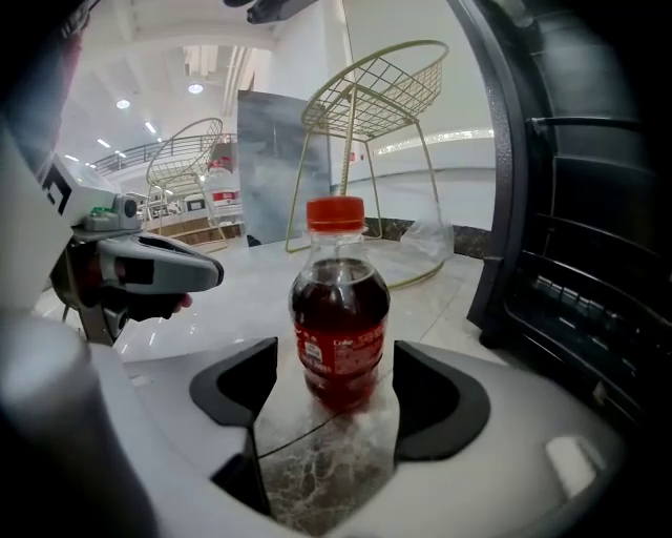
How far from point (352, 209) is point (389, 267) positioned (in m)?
0.35

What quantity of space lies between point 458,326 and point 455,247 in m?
0.40

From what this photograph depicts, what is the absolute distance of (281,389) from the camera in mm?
123

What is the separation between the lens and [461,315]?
195 mm

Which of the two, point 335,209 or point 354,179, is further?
point 354,179

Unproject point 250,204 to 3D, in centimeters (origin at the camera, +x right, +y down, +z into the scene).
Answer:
(-37.4, -28.0, 66.2)

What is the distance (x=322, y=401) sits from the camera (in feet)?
0.31

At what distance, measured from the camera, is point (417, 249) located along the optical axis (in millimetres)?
421

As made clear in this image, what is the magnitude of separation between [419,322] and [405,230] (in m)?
0.49

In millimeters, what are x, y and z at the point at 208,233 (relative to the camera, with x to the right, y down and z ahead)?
(-905, -227, 986)

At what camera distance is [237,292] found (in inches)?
11.99

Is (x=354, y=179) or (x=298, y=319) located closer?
(x=298, y=319)

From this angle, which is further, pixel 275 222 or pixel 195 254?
pixel 275 222

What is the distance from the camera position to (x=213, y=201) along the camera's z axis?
945mm

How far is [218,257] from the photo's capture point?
578mm

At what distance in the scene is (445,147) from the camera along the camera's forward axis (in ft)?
1.21

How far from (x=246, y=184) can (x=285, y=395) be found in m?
0.78
